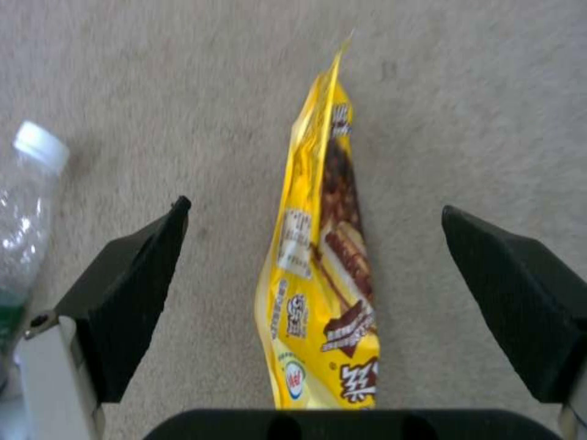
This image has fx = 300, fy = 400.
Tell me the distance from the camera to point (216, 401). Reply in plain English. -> I'd say 17.4 centimetres.
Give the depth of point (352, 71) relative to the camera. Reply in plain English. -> 21.8 centimetres.
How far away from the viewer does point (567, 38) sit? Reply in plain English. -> Maybe 20.4 centimetres.
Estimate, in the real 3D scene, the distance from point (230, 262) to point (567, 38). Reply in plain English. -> Roughly 25.5 centimetres in a straight line.
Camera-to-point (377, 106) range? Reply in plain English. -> Looks like 20.8 centimetres.
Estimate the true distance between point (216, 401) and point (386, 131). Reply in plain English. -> About 16.7 centimetres apart.
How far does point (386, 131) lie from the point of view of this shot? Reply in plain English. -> About 20.3 centimetres from the camera.
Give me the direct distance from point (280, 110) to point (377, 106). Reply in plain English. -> Roughly 6.8 centimetres in a straight line.
